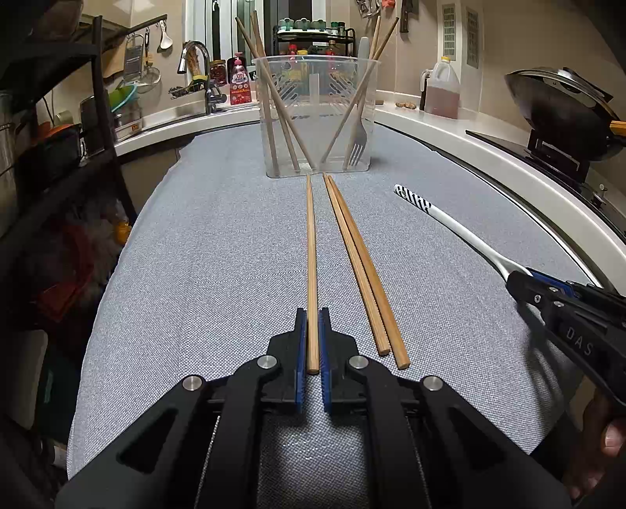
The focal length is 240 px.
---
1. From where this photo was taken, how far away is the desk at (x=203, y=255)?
Depth: 6.9 inches.
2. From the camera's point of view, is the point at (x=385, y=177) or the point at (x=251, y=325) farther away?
I'd go with the point at (x=385, y=177).
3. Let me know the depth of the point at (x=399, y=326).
Somewhere near 5.0 inches.
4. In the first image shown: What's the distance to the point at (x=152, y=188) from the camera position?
Approximately 26.1 inches.
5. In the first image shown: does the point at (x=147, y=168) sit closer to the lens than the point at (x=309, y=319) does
No
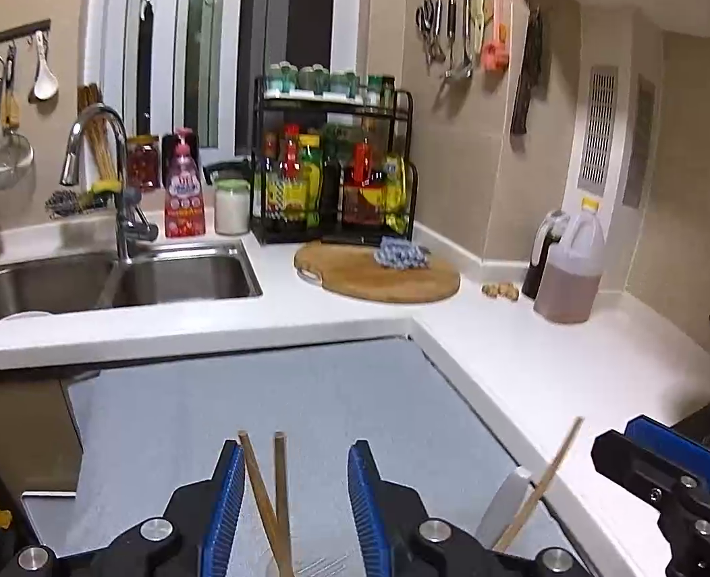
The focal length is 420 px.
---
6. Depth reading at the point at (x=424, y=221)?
Roughly 42.2 inches.
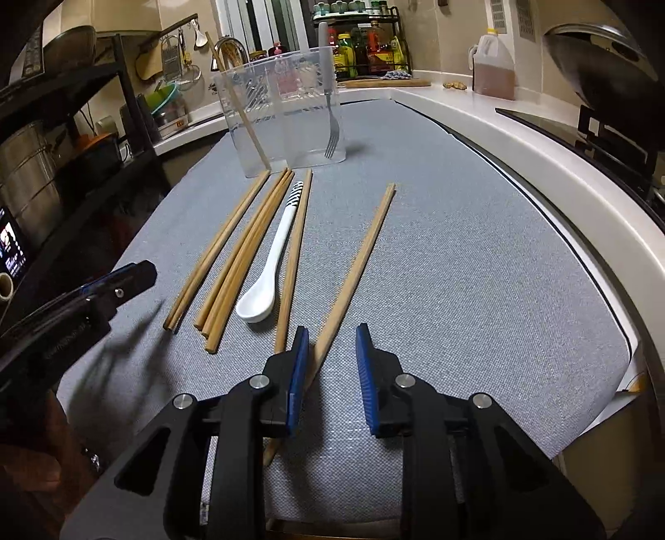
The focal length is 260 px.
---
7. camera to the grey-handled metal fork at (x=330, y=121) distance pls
10.9 inches from the camera.
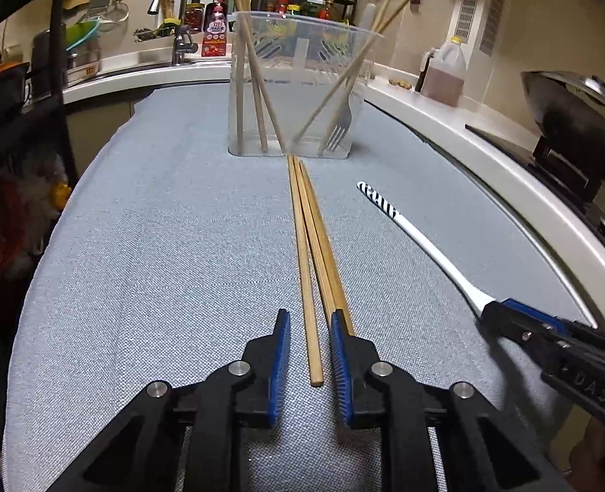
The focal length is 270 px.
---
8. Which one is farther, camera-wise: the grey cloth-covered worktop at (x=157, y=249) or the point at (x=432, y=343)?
My answer is the grey cloth-covered worktop at (x=157, y=249).
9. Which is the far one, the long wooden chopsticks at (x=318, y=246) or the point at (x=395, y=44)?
The point at (x=395, y=44) is further away.
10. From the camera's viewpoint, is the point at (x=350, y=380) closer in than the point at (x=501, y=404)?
Yes
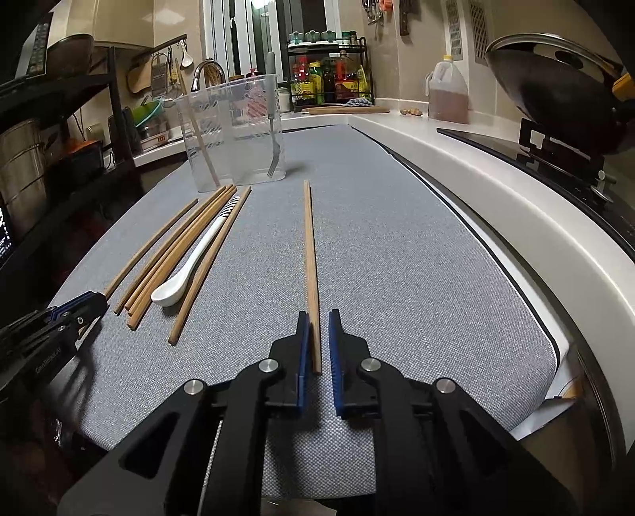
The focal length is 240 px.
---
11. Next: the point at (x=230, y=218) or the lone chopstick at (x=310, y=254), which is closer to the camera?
The lone chopstick at (x=310, y=254).
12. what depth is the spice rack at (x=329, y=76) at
Maybe 37.6 inches.
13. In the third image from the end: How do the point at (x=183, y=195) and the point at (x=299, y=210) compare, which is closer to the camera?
It's the point at (x=299, y=210).
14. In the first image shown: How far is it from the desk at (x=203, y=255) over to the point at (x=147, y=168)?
It comes to 27.4 inches.
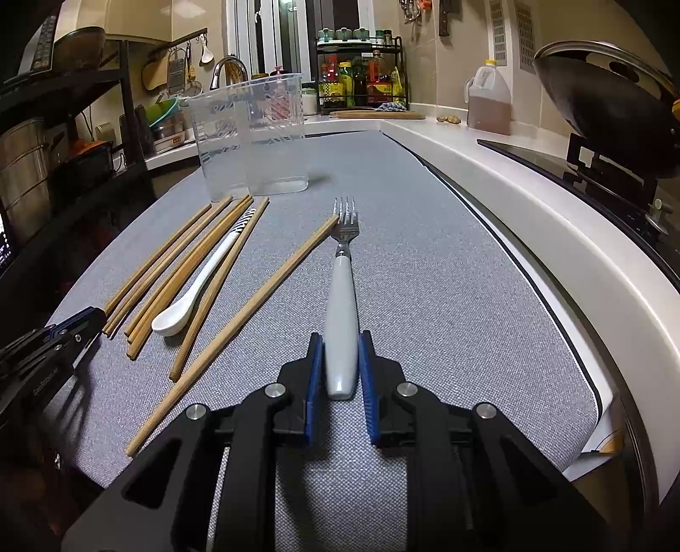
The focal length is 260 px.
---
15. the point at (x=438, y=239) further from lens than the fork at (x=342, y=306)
Yes
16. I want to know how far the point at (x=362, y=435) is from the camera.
It's roughly 3.7 inches from the lens.
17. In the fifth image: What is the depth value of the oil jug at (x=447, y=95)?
Depth: 22.6 inches.
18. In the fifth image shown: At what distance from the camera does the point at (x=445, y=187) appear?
Roughly 10.0 inches.
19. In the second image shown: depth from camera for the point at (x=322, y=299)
Roughly 28.5 inches.
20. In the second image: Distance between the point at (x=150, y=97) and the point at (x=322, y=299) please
32.0 inches or so.
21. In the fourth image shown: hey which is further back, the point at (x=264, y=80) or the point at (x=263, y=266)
The point at (x=264, y=80).
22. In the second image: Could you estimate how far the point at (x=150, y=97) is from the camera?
39.0 inches or so.
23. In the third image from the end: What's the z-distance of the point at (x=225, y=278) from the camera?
Its depth is about 6.0 inches.
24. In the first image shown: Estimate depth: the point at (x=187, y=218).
Depth: 8.8 inches.
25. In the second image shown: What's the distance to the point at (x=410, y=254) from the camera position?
The camera is 35.1 inches from the point at (x=410, y=254).
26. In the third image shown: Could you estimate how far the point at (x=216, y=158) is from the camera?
Looks like 17.8 inches.
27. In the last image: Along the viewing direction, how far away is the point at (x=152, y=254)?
Estimated at 8.7 inches.
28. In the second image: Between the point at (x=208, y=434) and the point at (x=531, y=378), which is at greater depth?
The point at (x=531, y=378).
